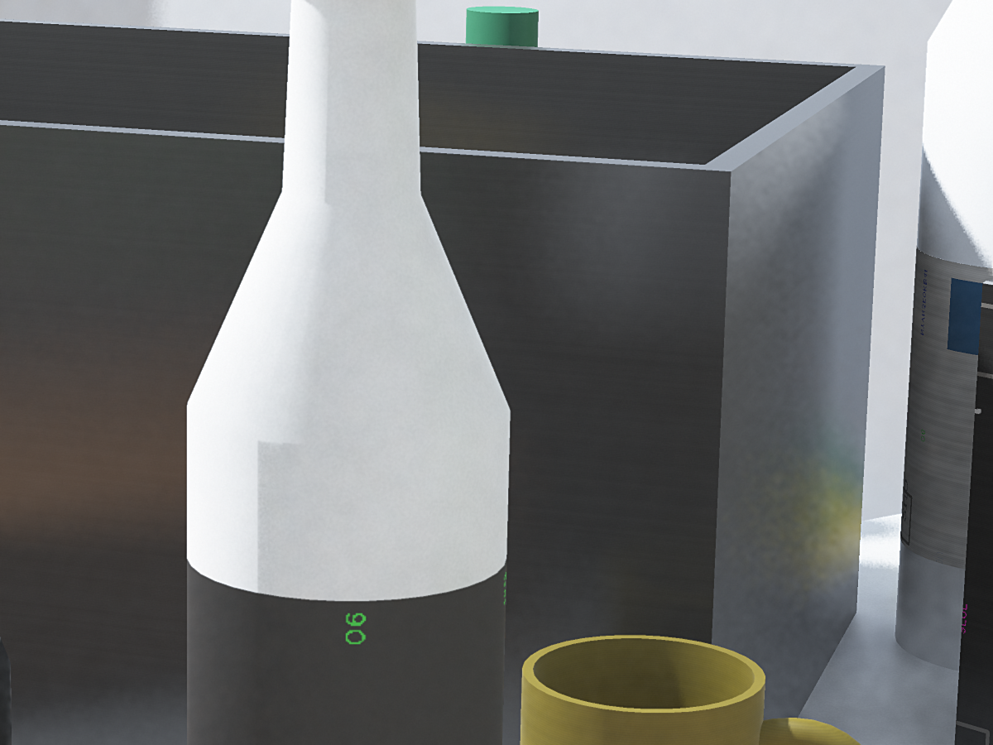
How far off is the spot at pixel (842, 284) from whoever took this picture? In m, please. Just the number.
1.044
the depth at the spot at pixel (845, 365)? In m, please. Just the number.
1.066
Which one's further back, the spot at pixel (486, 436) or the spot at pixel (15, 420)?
spot at pixel (15, 420)
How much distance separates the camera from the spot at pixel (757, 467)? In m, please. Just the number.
0.903
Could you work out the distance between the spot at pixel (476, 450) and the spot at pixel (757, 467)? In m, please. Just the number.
0.265
